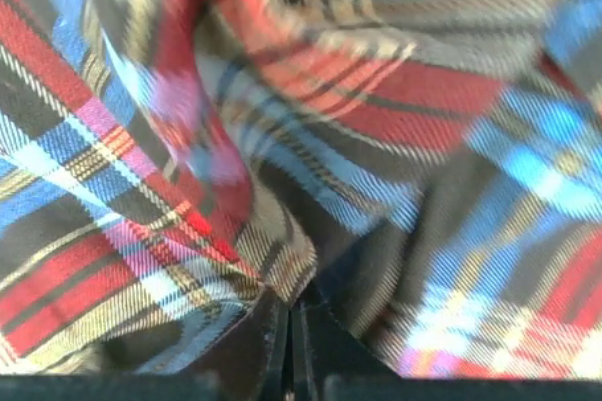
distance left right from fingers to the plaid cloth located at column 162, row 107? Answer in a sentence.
I need to move sideways to line up with the plaid cloth located at column 162, row 107, and the move is 31 mm to the left.
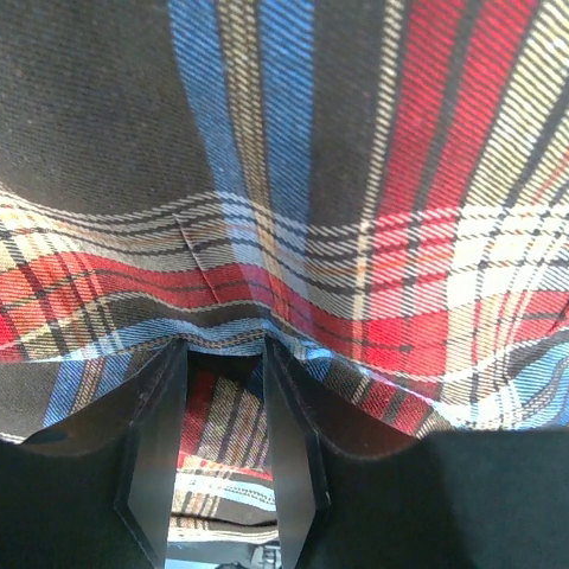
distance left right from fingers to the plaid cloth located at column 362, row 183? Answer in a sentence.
I need to move sideways to line up with the plaid cloth located at column 362, row 183, and the move is 25 mm to the right.
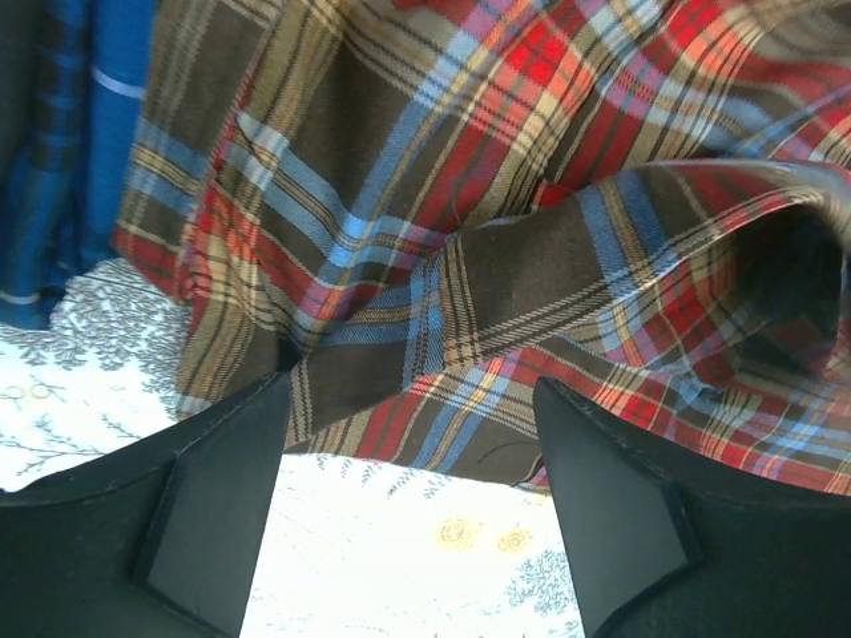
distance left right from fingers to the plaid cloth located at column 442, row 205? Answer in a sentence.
I need to move sideways to line up with the plaid cloth located at column 442, row 205, and the move is 11 mm to the right.
